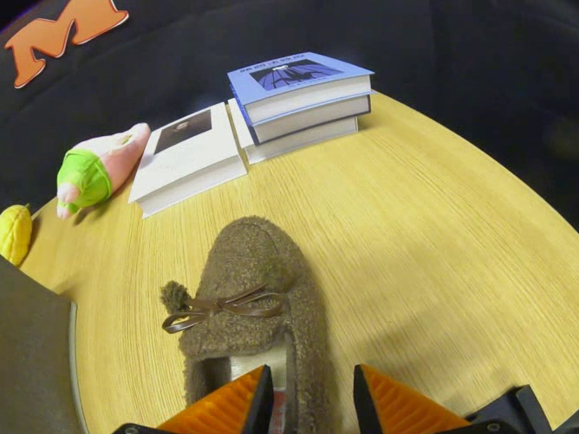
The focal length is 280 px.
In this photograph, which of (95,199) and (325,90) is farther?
(95,199)

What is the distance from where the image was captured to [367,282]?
0.22 meters

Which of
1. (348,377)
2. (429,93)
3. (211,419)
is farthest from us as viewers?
(429,93)

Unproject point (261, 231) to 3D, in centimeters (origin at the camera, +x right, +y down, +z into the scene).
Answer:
(-2.0, 1.2, 20.1)

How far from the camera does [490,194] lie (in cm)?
24.4

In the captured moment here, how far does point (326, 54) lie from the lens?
0.62 metres

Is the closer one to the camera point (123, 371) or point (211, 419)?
point (211, 419)

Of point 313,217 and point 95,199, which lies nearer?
point 313,217

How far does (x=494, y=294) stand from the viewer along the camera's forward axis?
0.18 meters

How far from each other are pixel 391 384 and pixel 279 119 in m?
0.32

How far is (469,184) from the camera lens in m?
0.26

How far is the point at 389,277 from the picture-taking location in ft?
0.70

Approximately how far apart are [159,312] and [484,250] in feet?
1.03

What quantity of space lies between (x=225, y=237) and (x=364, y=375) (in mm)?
142

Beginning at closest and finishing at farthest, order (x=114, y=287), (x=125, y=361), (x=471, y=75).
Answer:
(x=125, y=361) < (x=114, y=287) < (x=471, y=75)

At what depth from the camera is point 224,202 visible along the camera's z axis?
33.0 cm

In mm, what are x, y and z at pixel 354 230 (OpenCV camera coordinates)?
(59, 14, 255)

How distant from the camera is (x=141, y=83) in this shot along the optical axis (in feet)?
1.81

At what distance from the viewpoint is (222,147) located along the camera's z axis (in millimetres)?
364

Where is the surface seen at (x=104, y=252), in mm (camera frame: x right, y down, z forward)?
(-260, 46, 335)

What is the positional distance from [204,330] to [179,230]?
0.666ft

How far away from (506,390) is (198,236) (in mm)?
333

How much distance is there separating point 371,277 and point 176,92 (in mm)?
665
